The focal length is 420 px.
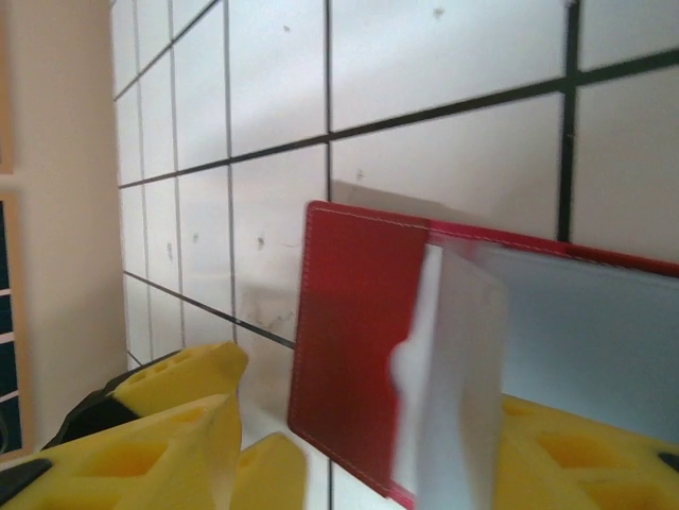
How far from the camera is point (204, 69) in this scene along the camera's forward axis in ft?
0.92

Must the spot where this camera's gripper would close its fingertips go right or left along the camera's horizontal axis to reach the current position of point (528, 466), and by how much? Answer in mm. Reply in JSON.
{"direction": "right", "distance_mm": 25}

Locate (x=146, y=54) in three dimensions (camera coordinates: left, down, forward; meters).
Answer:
(0.174, -0.185, 0.377)

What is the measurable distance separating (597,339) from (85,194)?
58.6 cm

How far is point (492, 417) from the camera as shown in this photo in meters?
0.07

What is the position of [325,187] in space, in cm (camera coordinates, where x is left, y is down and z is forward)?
(0.6, -3.2, 18.6)

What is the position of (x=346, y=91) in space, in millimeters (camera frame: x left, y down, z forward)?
(-3, -68, 171)

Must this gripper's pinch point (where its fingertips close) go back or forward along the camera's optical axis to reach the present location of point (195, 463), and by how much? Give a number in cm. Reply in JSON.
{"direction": "back", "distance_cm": 2.4}

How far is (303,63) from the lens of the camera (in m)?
0.19

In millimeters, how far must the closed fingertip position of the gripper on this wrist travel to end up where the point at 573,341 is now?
60

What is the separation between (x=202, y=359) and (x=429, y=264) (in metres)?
0.13

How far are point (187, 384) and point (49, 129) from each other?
1.509 feet

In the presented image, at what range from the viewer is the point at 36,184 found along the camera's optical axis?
0.50 m

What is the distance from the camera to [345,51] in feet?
0.56

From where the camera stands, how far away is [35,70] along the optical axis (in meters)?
0.49

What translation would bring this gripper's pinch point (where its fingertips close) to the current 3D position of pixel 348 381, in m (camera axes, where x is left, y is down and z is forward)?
(-0.002, 0.013, 0.070)

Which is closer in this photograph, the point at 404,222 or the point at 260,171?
the point at 404,222

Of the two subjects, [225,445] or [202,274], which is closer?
[225,445]

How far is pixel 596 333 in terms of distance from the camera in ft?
0.33

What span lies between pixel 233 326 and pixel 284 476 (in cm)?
15.9

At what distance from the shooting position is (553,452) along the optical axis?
70mm

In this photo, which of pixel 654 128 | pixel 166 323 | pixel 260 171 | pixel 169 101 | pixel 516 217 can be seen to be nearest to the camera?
pixel 654 128

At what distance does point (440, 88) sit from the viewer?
13.5 centimetres

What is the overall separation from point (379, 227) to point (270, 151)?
100 millimetres

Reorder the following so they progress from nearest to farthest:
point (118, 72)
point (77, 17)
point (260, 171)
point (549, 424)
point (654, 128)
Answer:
point (549, 424) < point (654, 128) < point (260, 171) < point (118, 72) < point (77, 17)

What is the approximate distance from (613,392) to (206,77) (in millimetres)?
282
